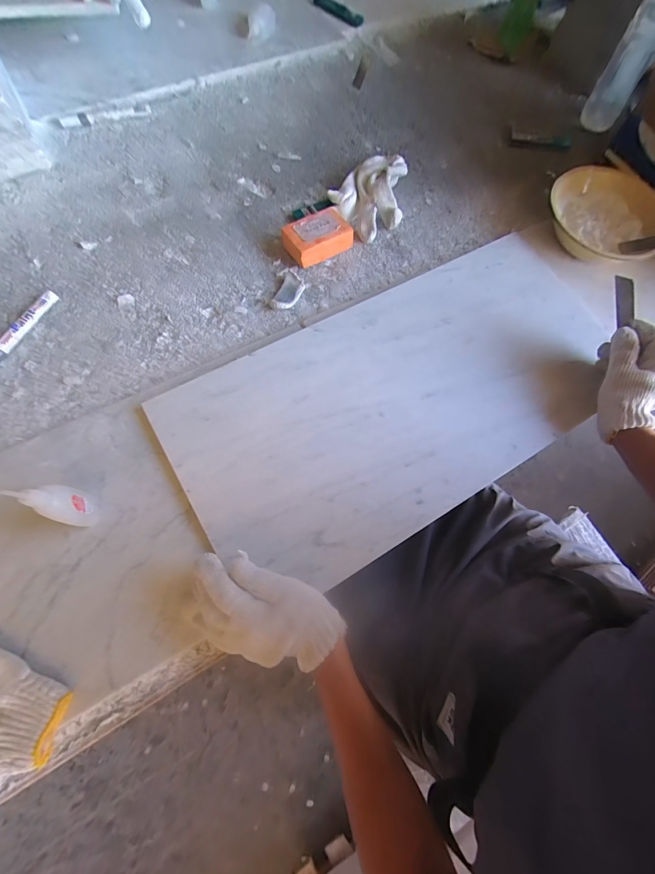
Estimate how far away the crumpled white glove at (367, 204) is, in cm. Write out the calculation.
Edge pixels: (339, 213), (406, 163)
Actual size ~ 13.4 cm
Size in the image = sqrt((406 - 339)**2 + (213 - 163)**2) = 84 px
Focal length ~ 320 px
Depth = focal length * actual size / size in the image = 320 * 13.4 / 84 = 51.0 cm
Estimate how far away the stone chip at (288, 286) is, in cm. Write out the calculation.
Edge pixels: (292, 268), (281, 310)
Actual size ~ 6.3 cm
Size in the image = sqrt((292 - 281)**2 + (310 - 268)**2) = 43 px
Depth = focal length * actual size / size in the image = 320 * 6.3 / 43 = 46.9 cm
